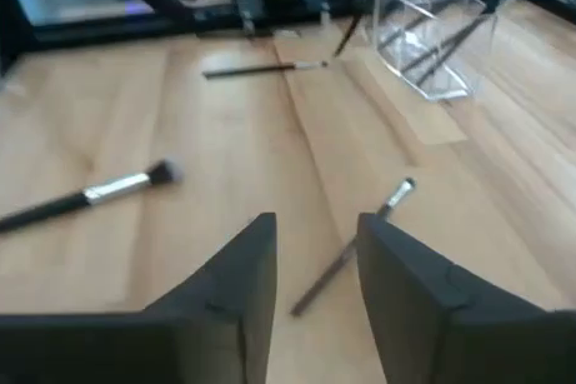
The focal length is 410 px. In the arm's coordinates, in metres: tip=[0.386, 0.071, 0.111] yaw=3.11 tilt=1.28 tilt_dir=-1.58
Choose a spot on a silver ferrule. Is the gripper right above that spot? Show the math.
Silver ferrule: pixel (103, 192)
Where the gripper would land: below the image
Gap right in the image ≈ -0.155 m
Gap up in the image ≈ 0.156 m
Image right, in the arm's axes = (cos(yaw), sin(yaw)) = (cos(3.11), sin(3.11)) = (-1.000, 0.032)
Image up, in the arm's axes = (-sin(yaw), cos(yaw)) = (-0.032, -1.000)
Move = gap right × image right + gap up × image up = -0.155 × (-1.000, 0.032) + 0.156 × (-0.032, -1.000) = (0.150, -0.161) m
Goal = tip + move = (0.386, 0.071) + (0.150, -0.161) = (0.536, -0.090) m
Distance to move = √(0.150² + (-0.161)²) = 0.220 m
Lined up (within 0.02 m)? 0.220 ≥ 0.02, so no
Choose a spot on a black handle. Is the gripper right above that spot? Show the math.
Black handle: pixel (73, 202)
Where the gripper would land: below the image
Gap right in the image ≈ -0.174 m
Gap up in the image ≈ 0.146 m
Image right, in the arm's axes = (cos(yaw), sin(yaw)) = (cos(3.11), sin(3.11)) = (-1.000, 0.032)
Image up, in the arm's axes = (-sin(yaw), cos(yaw)) = (-0.032, -1.000)
Move = gap right × image right + gap up × image up = -0.174 × (-1.000, 0.032) + 0.146 × (-0.032, -1.000) = (0.169, -0.152) m
Goal = tip + move = (0.386, 0.071) + (0.169, -0.152) = (0.555, -0.081) m
Distance to move = √(0.169² + (-0.152)²) = 0.227 m
Lined up (within 0.02 m)? 0.227 ≥ 0.02, so no
